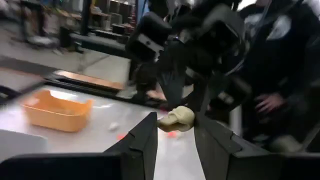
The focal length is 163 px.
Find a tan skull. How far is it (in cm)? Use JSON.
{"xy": [178, 119], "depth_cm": 10.0}
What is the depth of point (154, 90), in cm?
68.2
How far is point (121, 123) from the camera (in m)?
0.502
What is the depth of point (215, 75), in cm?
20.9
